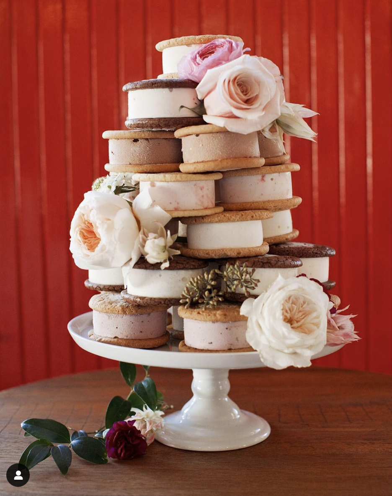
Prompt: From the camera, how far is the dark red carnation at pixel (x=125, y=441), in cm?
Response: 89.3 cm or so.

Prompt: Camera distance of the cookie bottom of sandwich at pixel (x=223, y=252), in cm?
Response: 90.0 cm.

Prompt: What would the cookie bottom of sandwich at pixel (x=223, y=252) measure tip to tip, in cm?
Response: Around 7.9 cm, longest side.

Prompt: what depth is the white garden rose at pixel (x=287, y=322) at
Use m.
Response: Its depth is about 0.844 m.

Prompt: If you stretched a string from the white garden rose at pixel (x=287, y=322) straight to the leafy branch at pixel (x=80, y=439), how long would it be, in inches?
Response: Close to 8.8 in.

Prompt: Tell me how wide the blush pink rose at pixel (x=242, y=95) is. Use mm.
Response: I'd say 72 mm.

